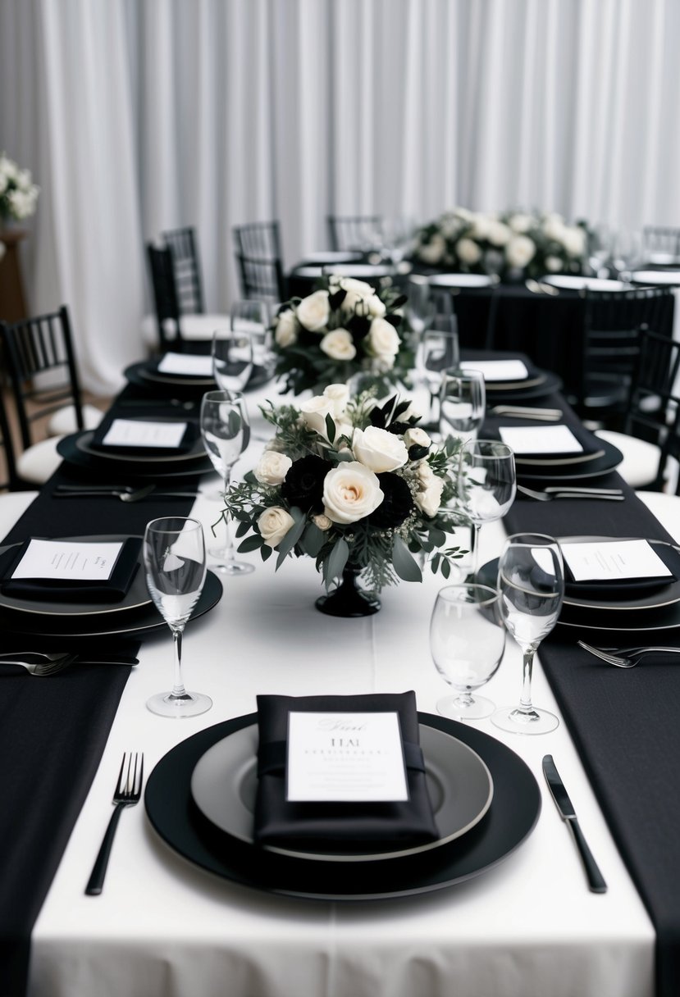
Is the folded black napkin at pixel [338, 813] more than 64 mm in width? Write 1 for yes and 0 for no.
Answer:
1
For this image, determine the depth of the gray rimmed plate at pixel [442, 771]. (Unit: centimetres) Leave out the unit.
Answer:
147
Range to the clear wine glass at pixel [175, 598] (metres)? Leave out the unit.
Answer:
1.59
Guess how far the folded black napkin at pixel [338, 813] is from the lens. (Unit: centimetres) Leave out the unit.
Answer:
138
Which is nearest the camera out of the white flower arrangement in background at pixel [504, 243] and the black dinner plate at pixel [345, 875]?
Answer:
black dinner plate
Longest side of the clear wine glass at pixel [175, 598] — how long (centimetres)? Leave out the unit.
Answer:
19
